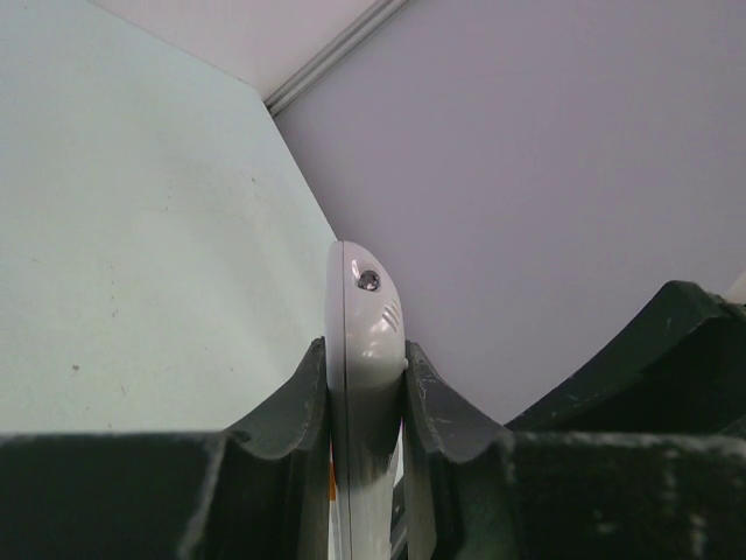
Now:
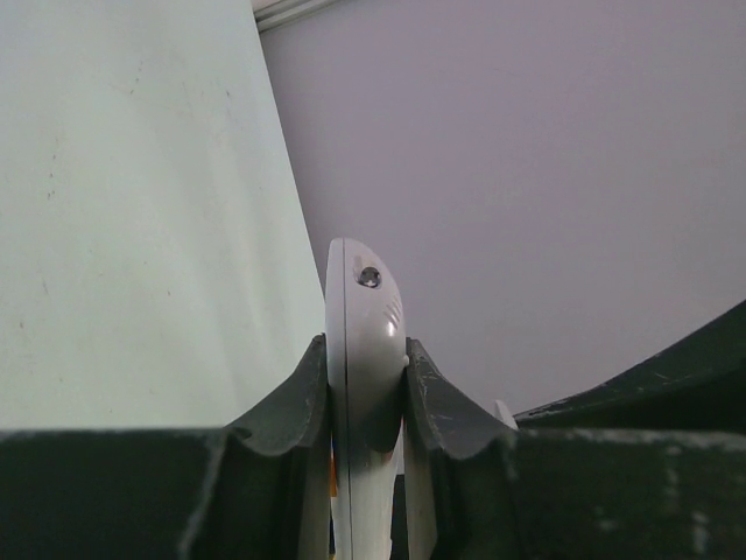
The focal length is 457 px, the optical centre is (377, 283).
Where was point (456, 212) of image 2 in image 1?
[494, 218]
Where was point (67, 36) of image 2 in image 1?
[106, 183]
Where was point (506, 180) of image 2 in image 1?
[534, 171]
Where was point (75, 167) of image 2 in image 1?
[130, 285]
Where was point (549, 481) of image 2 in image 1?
on the gripper
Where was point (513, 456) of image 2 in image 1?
on the gripper
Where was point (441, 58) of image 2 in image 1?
[437, 80]
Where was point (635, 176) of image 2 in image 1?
[669, 125]
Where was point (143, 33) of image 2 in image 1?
[167, 156]
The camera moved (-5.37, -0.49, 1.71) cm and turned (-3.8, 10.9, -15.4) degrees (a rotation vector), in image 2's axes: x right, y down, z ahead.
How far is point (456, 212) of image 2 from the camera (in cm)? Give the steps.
In image 1: (494, 218)
Lens distortion: small
Without the rotation = (494, 218) rotated by (3.8, -10.9, 15.4) degrees = (423, 211)
Shift in x = 423 - 456 = -33 px
Pixels from centre = 423 - 377 = 46 px
Depth = (focal length * move right - pixels from centre * move ahead) / shift = (457 * (-5.37) - 46 * 1.71) / (-33) = (-2454.09 - 78.66) / (-33) = -2532.75 / (-33) = 76.8 cm
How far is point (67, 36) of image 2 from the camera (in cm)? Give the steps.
In image 1: (106, 183)
Lens distortion: small
Without the rotation = (106, 183) rotated by (3.8, -10.9, 15.4) degrees = (14, 41)
Shift in x = 14 - 67 = -53 px
Pixels from centre = 14 - 377 = -363 px
Depth = (focal length * move right - pixels from centre * move ahead) / shift = (457 * (-5.37) - (-363) * 1.71) / (-53) = (-2454.09 - (-620.73)) / (-53) = -1833.36 / (-53) = 34.6 cm
